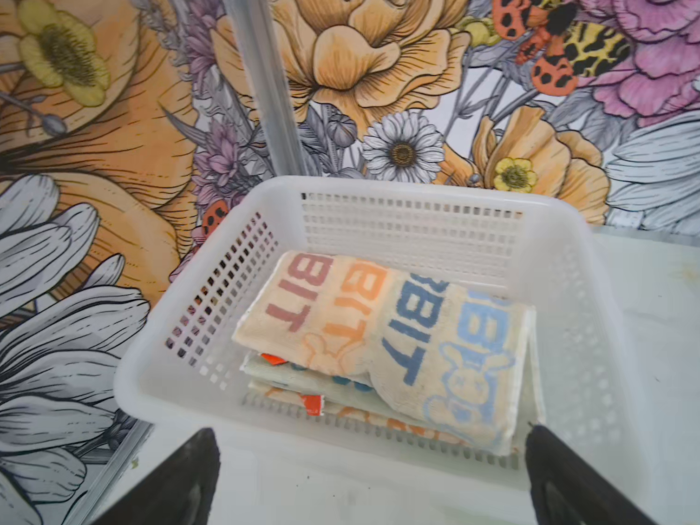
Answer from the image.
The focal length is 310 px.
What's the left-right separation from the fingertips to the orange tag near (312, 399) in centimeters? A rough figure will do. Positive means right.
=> -5
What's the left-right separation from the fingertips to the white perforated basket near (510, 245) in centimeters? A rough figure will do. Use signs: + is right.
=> 15
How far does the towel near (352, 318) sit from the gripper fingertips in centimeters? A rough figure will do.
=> 20
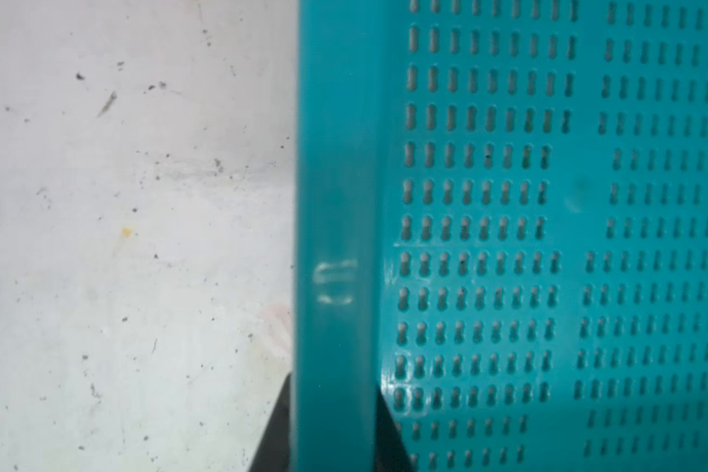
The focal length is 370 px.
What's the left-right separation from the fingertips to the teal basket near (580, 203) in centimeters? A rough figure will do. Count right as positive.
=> 11
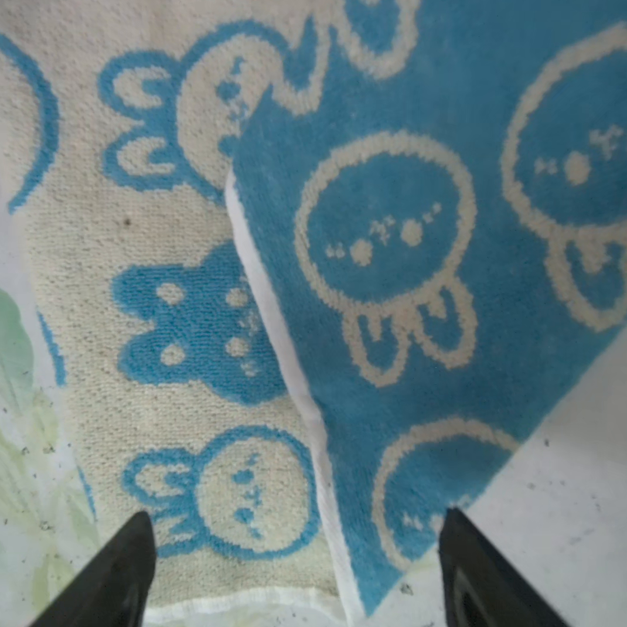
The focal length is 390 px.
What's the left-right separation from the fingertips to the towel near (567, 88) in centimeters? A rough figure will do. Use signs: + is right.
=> 7
